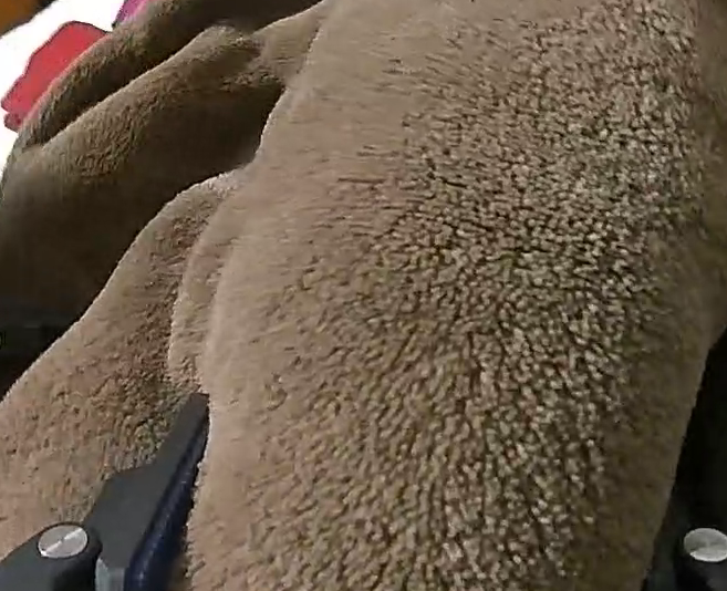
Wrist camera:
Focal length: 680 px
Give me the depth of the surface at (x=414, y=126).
approximately 0.106 m
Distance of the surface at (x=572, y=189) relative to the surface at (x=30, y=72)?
approximately 1.370 m
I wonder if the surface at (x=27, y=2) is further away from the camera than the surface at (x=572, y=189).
yes
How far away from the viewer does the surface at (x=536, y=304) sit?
approximately 0.087 m
